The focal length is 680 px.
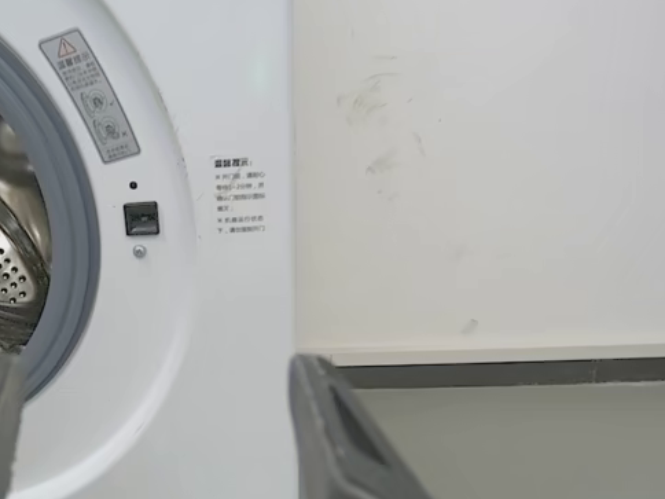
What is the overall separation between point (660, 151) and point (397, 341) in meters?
0.439

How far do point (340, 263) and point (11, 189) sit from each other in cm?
51.3

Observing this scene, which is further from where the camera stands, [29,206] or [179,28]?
[29,206]

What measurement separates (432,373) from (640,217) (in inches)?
14.37

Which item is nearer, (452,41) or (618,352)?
(452,41)

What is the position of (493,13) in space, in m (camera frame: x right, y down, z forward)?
(0.198, -0.305, 1.019)

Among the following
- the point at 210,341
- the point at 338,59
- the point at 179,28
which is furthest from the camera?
the point at 338,59

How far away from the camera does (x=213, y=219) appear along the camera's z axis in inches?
16.84

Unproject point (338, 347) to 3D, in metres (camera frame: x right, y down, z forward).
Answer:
(0.008, 0.157, 1.130)

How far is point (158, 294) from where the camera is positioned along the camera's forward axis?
18.10 inches

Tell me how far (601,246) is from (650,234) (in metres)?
0.068

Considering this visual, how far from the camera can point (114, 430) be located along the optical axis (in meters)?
0.489

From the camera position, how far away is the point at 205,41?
395 mm

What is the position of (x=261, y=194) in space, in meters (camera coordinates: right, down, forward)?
(-0.044, -0.034, 0.427)

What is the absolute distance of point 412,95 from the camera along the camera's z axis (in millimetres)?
1037

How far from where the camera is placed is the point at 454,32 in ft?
3.344

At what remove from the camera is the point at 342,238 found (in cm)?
108.9

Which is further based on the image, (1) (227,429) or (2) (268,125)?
(1) (227,429)

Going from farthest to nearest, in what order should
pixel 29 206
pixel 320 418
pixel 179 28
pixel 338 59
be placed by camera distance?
pixel 338 59, pixel 29 206, pixel 179 28, pixel 320 418

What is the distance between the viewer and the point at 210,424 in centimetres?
47.8

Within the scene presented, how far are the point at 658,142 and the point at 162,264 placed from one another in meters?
0.863

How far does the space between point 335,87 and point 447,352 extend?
44.7 centimetres

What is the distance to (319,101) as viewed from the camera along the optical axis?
1.024 meters
